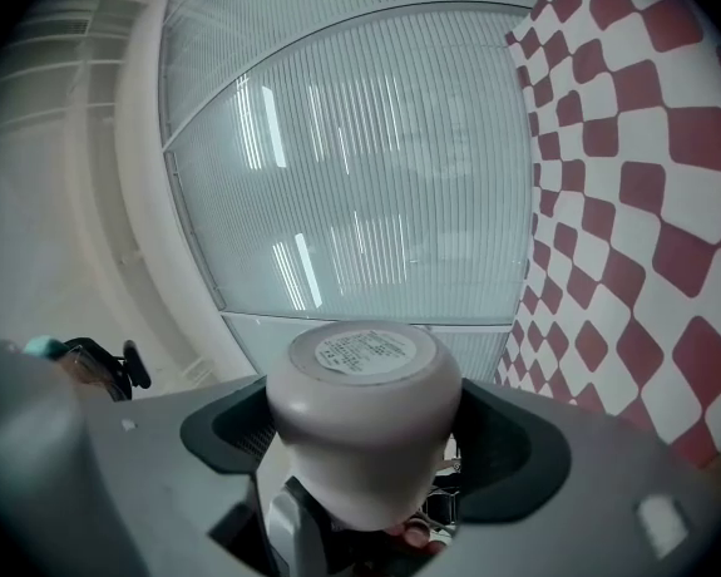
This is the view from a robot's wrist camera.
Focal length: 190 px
Would you say the spot at (x=448, y=182) sits under 200 millimeters away from the camera? No.
Would you say the spot at (x=533, y=237) sits under 200 millimeters away from the camera? No.
Would you say the spot at (x=268, y=276) sits under 500 millimeters away from the camera? No.
Would you say the spot at (x=267, y=329) sits under 2300 millimeters away from the camera? Yes.
Would you say the spot at (x=488, y=348) sits under 380 millimeters away from the camera? No.
